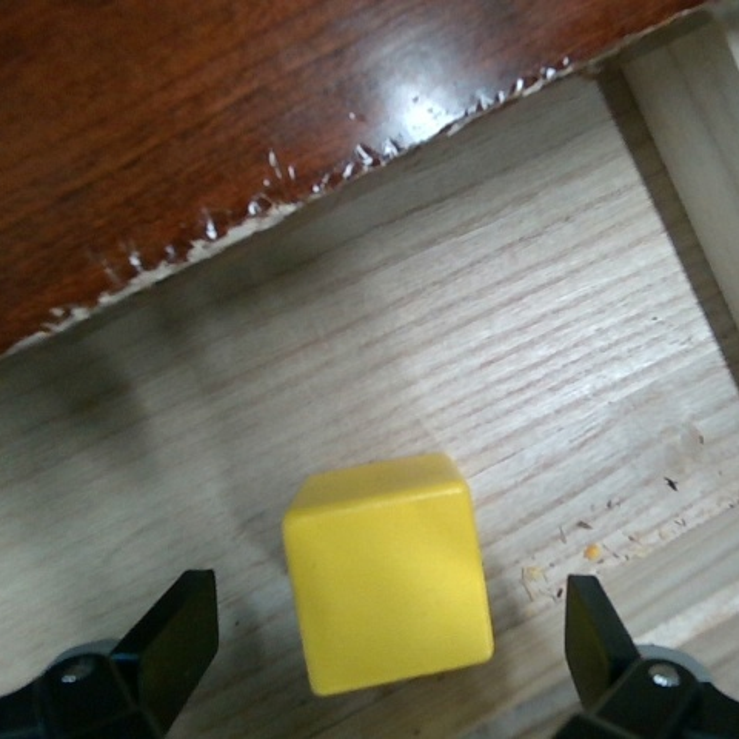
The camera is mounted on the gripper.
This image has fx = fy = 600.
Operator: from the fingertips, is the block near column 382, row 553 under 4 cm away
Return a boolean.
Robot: true
